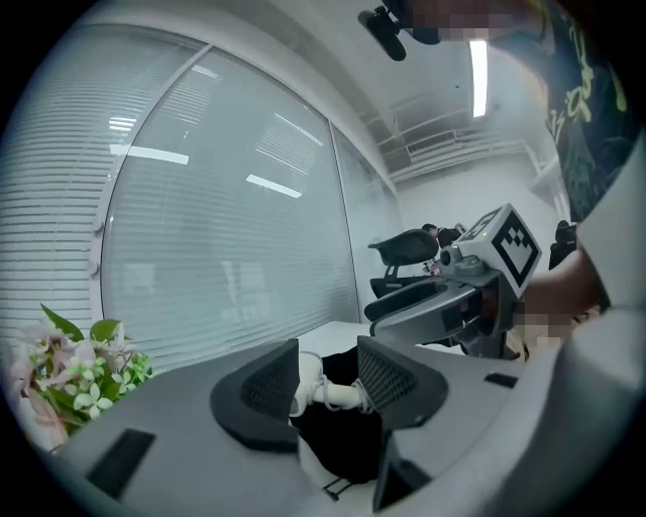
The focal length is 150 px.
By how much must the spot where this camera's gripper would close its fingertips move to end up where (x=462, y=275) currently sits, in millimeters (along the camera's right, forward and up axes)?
(134, 16, 37)

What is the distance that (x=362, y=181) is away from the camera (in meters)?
1.45

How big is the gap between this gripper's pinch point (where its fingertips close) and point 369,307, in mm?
95

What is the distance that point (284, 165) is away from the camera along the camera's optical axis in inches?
25.65

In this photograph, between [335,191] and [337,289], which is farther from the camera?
[335,191]

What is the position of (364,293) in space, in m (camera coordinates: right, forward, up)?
(0.266, 1.017, -0.235)

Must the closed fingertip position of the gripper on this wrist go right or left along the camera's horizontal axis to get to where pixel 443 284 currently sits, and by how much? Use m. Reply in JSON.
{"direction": "right", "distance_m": 0.123}

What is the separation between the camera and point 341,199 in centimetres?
101.2

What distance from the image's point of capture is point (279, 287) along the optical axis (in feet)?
1.82

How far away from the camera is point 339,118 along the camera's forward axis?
133.4 centimetres

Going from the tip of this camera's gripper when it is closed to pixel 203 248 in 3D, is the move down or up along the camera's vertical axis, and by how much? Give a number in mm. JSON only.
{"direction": "up", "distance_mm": 84}

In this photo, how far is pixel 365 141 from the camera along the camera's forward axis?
74.27 inches

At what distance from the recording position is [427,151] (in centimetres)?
206.3

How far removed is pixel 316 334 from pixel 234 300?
1.044 feet

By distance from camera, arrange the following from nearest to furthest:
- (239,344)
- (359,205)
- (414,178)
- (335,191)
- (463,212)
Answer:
(239,344), (335,191), (359,205), (463,212), (414,178)

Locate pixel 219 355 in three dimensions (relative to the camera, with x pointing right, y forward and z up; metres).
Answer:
(-0.308, 0.341, -0.280)

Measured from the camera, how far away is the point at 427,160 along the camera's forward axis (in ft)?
7.12

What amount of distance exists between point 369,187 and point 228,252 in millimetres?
1603

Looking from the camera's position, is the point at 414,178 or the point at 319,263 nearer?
the point at 319,263

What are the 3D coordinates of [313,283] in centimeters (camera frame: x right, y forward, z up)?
(-6.0, 69.3, -11.0)

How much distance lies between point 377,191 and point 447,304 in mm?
1971

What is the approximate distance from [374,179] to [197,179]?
2.00 metres

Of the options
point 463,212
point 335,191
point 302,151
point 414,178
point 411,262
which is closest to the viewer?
point 411,262

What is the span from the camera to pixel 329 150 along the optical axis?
3.345 feet

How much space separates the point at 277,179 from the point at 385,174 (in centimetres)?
245.6

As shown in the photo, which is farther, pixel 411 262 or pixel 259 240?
pixel 411 262

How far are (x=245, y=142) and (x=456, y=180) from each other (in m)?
3.42
